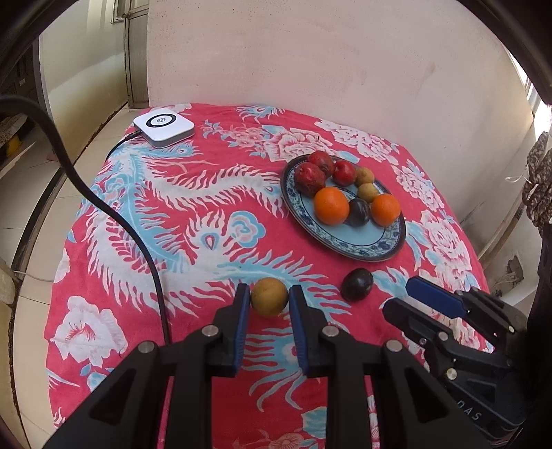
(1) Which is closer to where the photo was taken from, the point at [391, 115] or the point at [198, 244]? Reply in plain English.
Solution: The point at [198, 244] is the nearer one.
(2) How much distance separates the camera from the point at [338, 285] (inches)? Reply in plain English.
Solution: It's roughly 6.3 in from the lens.
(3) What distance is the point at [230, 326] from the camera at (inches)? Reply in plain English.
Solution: It's about 3.3 in away.
